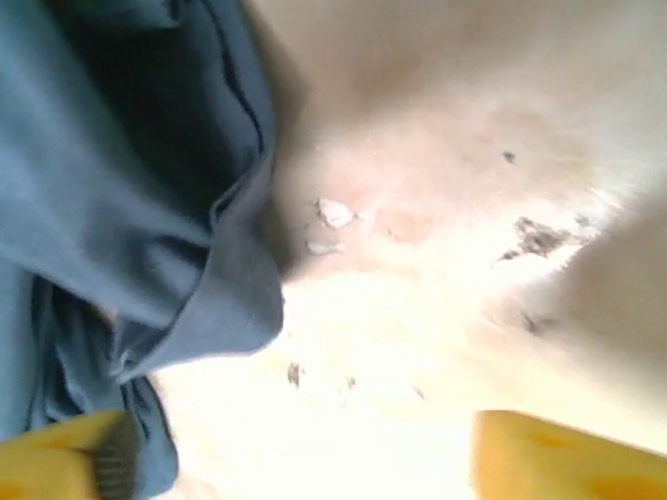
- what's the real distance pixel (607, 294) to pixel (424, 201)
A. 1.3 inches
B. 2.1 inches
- A.
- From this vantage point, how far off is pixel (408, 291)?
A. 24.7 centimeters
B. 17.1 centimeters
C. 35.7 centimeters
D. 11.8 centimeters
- D.
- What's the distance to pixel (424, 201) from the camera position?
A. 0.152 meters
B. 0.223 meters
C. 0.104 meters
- C.
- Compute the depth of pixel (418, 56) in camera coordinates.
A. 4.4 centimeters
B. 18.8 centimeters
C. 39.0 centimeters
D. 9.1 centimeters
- D.
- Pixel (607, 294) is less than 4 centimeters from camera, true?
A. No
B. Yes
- A.
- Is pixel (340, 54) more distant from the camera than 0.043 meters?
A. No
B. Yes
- B.
